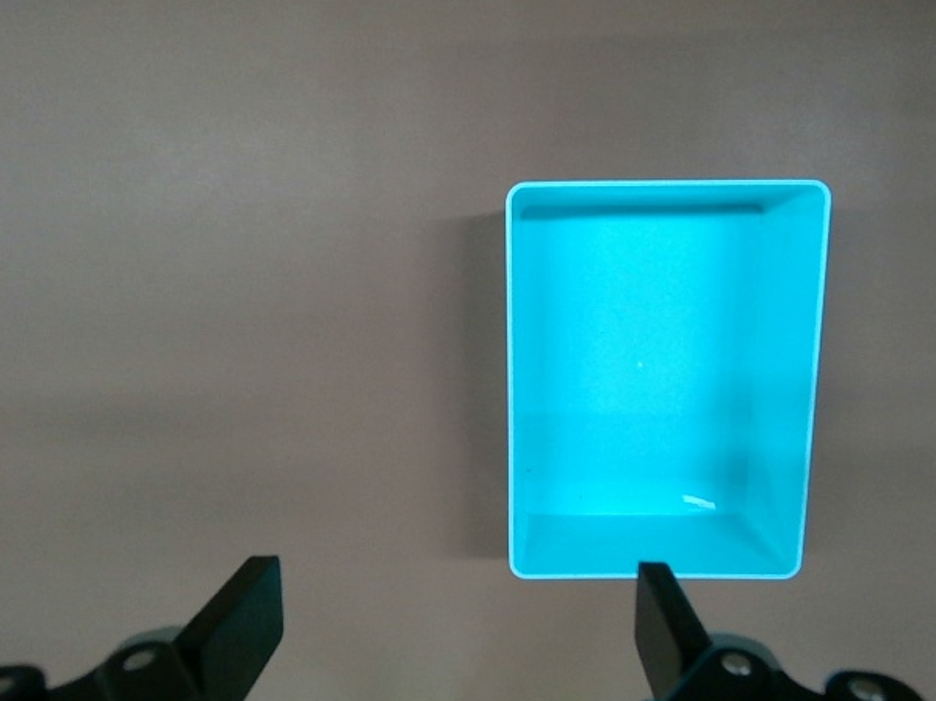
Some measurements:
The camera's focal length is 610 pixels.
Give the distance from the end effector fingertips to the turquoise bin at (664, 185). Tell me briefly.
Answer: Measured at the fingertips, my distance to the turquoise bin at (664, 185) is 0.35 m.
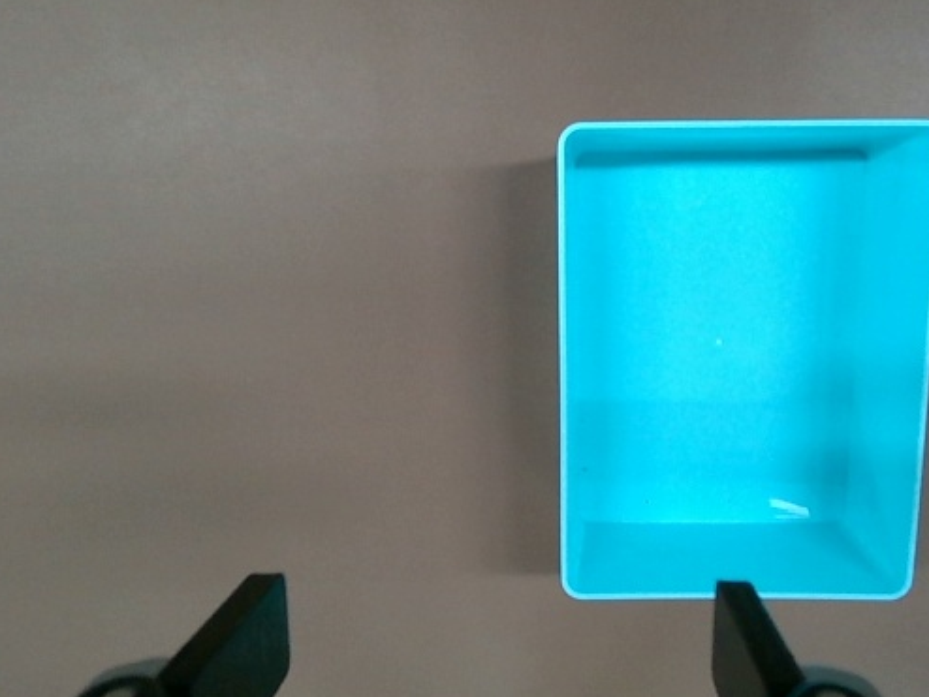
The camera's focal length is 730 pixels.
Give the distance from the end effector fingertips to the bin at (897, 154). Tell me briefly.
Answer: Measured at the fingertips, my distance to the bin at (897, 154) is 0.44 m.
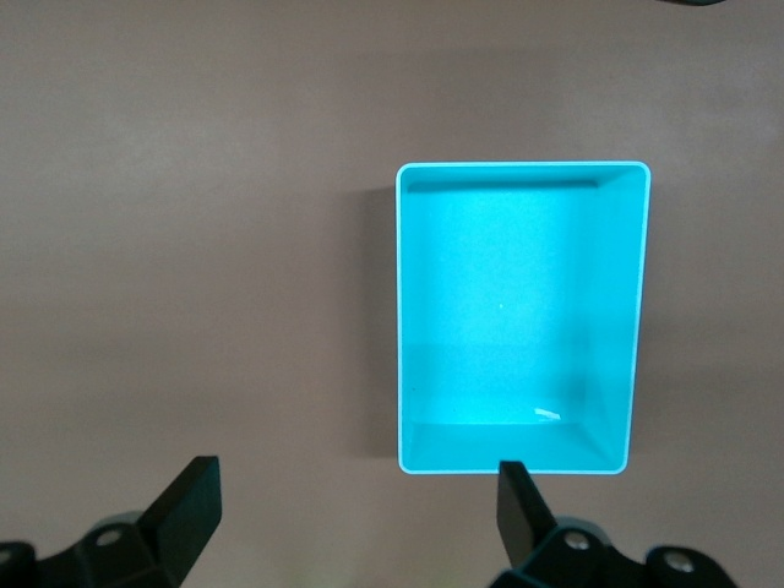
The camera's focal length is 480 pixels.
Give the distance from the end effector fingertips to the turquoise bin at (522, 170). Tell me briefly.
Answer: Measured at the fingertips, my distance to the turquoise bin at (522, 170) is 0.37 m.
